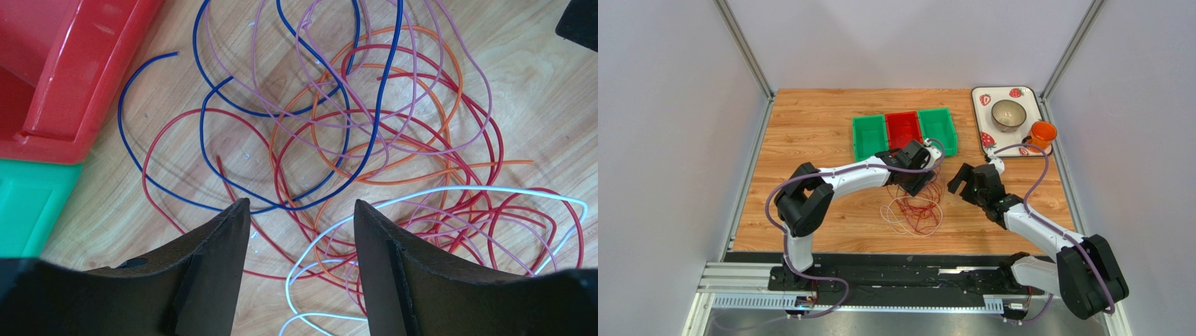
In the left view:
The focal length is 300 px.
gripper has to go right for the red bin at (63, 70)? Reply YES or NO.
NO
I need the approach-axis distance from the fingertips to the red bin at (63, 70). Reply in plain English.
Moving straight along its axis, the tool tip reaches the level of the red bin at (63, 70) after 3.8 centimetres.
